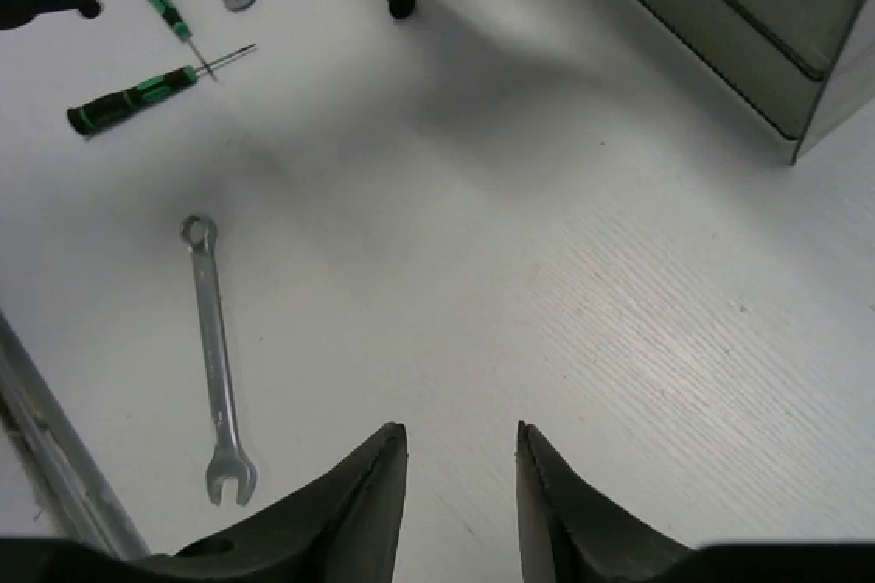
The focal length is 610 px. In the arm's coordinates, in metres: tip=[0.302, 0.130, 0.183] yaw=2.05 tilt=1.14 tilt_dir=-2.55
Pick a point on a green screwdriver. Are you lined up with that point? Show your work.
Green screwdriver: pixel (104, 112)
Going straight down, the gripper lands at: (548, 483)
Gap right in the picture ≈ -0.311 m
Gap up in the picture ≈ 0.258 m
Picture right, in the arm's axes = (cos(yaw), sin(yaw)) = (cos(2.05), sin(2.05)) = (-0.461, 0.887)
Picture up, in the arm's axes = (-sin(yaw), cos(yaw)) = (-0.887, -0.461)
Move = gap right · picture right + gap up · picture up = -0.311 · (-0.461, 0.887) + 0.258 · (-0.887, -0.461) = (-0.085, -0.395) m
New position = tip + move = (0.302, 0.130) + (-0.085, -0.395) = (0.217, -0.265) m
Length of the move = √((-0.085)² + (-0.395)²) = 0.404 m
Lined up (within 0.02 m)? 0.404 ≥ 0.02, so no
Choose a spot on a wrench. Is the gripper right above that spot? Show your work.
Wrench: pixel (229, 464)
Going straight down, the gripper lands at: (548, 483)
Gap right in the picture ≈ -0.188 m
Gap up in the picture ≈ 0.011 m
Picture right, in the arm's axes = (cos(yaw), sin(yaw)) = (cos(2.05), sin(2.05)) = (-0.461, 0.887)
Picture up, in the arm's axes = (-sin(yaw), cos(yaw)) = (-0.887, -0.461)
Move = gap right · picture right + gap up · picture up = -0.188 · (-0.461, 0.887) + 0.011 · (-0.887, -0.461) = (0.077, -0.172) m
New position = tip + move = (0.302, 0.130) + (0.077, -0.172) = (0.379, -0.042) m
Length of the move = √(0.077² + (-0.172)²) = 0.188 m
Lined up (within 0.02 m)? 0.188 ≥ 0.02, so no
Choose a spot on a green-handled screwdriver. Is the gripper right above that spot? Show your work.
Green-handled screwdriver: pixel (173, 20)
Going straight down, the gripper lands at: (548, 483)
Gap right in the picture ≈ -0.263 m
Gap up in the picture ≈ 0.325 m
Picture right, in the arm's axes = (cos(yaw), sin(yaw)) = (cos(2.05), sin(2.05)) = (-0.461, 0.887)
Picture up, in the arm's axes = (-sin(yaw), cos(yaw)) = (-0.887, -0.461)
Move = gap right · picture right + gap up · picture up = -0.263 · (-0.461, 0.887) + 0.325 · (-0.887, -0.461) = (-0.167, -0.383) m
New position = tip + move = (0.302, 0.130) + (-0.167, -0.383) = (0.135, -0.253) m
Length of the move = √((-0.167)² + (-0.383)²) = 0.418 m
Lined up (within 0.02 m)? 0.418 ≥ 0.02, so no
